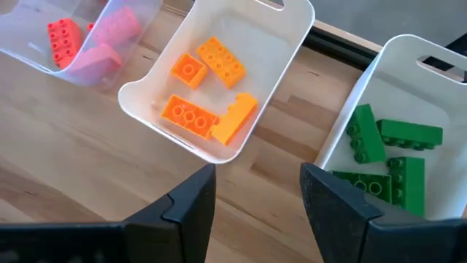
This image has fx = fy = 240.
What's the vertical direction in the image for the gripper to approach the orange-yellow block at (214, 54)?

up

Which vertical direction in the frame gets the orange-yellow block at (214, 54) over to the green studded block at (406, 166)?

down

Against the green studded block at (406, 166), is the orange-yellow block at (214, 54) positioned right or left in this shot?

left

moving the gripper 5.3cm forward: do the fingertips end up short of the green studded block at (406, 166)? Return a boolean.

true

